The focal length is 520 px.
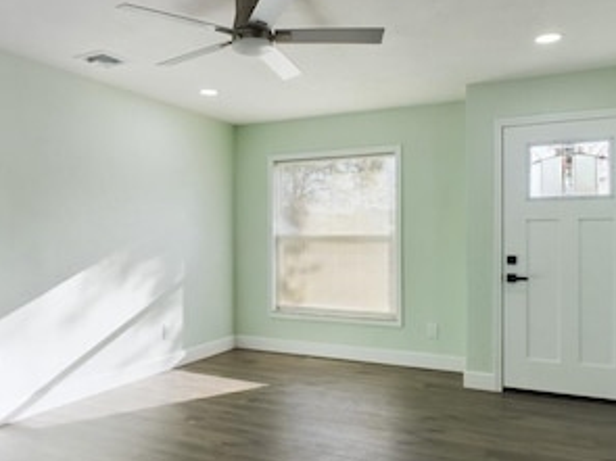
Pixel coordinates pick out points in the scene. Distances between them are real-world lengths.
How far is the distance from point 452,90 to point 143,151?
2.77 meters

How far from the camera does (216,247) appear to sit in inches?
222

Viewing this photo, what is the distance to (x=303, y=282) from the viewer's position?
18.3ft

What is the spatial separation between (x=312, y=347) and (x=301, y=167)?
6.19 feet

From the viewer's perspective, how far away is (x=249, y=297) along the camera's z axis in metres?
5.85

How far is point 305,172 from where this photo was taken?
5.57 metres

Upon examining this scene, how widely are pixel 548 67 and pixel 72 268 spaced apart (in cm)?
389

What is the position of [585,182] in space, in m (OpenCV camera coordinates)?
(2.11, -0.38, 4.01)

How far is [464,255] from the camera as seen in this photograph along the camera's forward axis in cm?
481

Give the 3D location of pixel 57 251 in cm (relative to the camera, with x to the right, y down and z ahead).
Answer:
(-186, 14, 385)

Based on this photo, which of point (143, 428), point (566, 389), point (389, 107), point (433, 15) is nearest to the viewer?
point (433, 15)

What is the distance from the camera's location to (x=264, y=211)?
572 centimetres

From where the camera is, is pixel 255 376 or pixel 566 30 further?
pixel 255 376

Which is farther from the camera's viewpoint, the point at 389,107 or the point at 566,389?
the point at 389,107

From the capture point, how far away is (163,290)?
4.91 metres

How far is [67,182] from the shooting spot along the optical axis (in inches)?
154

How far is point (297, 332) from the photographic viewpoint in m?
5.59

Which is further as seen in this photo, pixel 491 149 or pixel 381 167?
pixel 381 167

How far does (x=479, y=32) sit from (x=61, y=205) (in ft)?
10.3

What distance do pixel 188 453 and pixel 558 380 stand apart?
2813 millimetres

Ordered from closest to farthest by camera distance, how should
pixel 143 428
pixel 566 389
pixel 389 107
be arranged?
1. pixel 143 428
2. pixel 566 389
3. pixel 389 107

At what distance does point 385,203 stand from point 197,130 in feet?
6.71

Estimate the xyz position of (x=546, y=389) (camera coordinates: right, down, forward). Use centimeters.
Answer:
(184, 121, 416)
